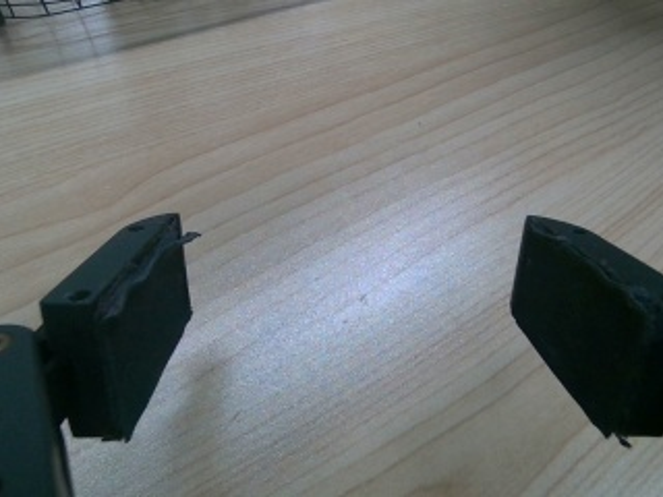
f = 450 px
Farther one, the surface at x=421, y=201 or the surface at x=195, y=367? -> the surface at x=421, y=201
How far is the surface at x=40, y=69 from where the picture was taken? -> 176 mm
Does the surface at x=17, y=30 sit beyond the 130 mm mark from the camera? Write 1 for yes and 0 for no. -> 1
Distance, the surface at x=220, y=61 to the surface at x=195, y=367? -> 132 mm
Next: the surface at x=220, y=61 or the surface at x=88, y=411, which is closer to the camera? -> the surface at x=88, y=411
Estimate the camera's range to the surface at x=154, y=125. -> 167 mm
